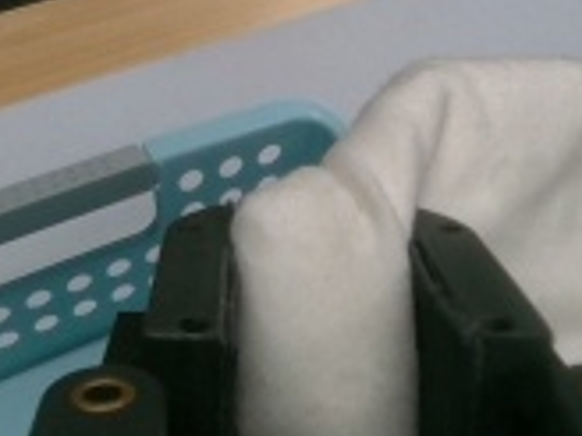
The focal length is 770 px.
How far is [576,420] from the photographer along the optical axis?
68mm

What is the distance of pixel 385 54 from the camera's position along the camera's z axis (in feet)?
1.375

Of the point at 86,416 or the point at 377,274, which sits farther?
the point at 377,274

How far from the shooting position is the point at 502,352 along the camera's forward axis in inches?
2.97

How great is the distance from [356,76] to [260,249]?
32.6 centimetres

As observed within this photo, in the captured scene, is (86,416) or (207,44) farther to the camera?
(207,44)

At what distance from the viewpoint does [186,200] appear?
0.268 meters

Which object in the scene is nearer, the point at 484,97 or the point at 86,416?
the point at 86,416

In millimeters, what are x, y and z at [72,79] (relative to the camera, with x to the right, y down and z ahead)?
(-119, -75, 410)

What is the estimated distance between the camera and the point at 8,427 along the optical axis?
271 mm

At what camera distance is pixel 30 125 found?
35.9cm

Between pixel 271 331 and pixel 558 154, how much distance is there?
5.9 cm

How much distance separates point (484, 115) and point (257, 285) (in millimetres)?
46

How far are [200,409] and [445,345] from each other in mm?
27

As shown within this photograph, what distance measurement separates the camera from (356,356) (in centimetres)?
8.9

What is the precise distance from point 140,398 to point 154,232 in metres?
0.206

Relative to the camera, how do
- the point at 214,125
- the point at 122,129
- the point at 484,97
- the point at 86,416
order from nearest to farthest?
1. the point at 86,416
2. the point at 484,97
3. the point at 214,125
4. the point at 122,129

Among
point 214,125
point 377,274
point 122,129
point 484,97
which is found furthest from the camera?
point 122,129

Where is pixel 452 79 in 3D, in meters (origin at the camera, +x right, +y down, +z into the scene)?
(0.023, -0.020, 0.114)

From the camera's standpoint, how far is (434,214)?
104mm

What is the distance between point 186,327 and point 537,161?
66 mm

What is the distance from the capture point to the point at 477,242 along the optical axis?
95 mm

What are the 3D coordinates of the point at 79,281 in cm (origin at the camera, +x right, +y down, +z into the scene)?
(-7.6, 2.3, 27.1)
